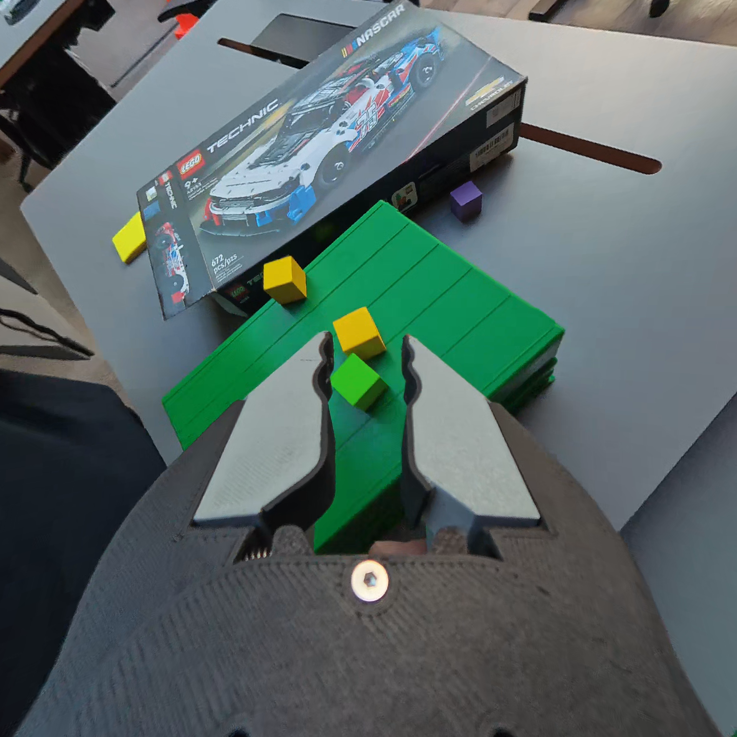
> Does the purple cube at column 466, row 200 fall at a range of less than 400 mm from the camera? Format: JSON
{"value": true}
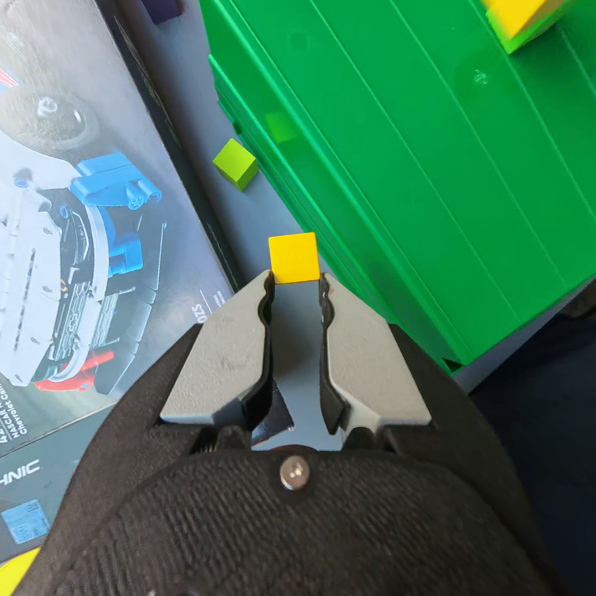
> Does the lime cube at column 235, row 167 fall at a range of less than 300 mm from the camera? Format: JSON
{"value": true}
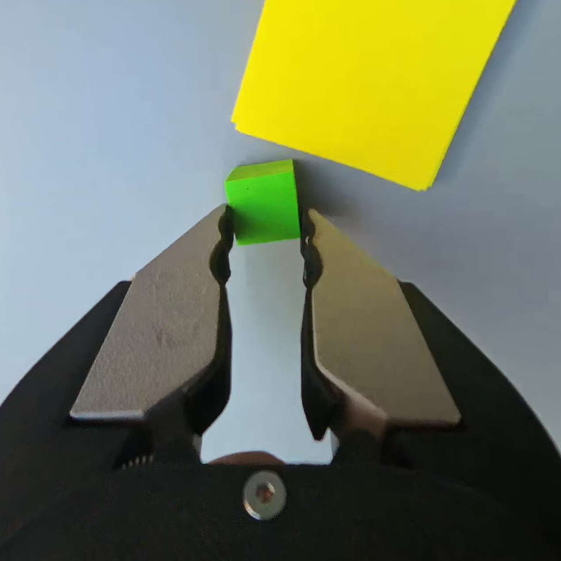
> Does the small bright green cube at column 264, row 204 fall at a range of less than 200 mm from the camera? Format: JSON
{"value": true}
